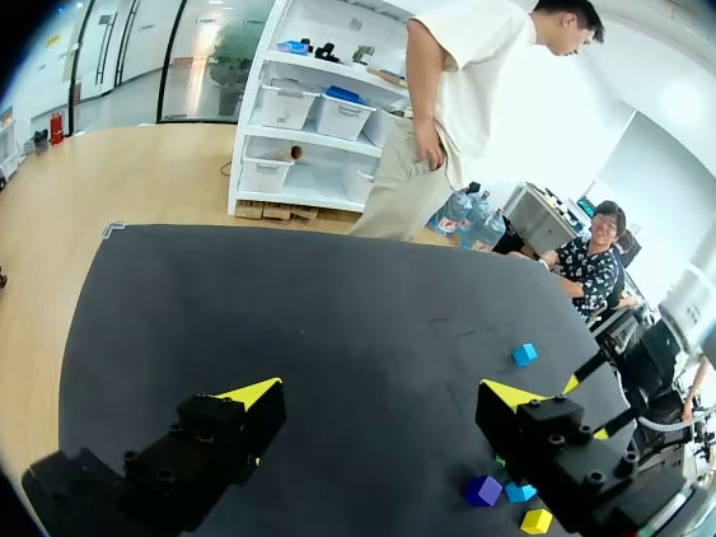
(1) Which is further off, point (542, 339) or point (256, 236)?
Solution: point (542, 339)
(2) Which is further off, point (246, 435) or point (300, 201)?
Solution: point (300, 201)
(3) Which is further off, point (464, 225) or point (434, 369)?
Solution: point (464, 225)
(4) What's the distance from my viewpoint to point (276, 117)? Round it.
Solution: 116 cm
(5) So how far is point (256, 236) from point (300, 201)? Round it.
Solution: 120 cm
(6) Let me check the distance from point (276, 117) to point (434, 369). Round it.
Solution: 133 cm
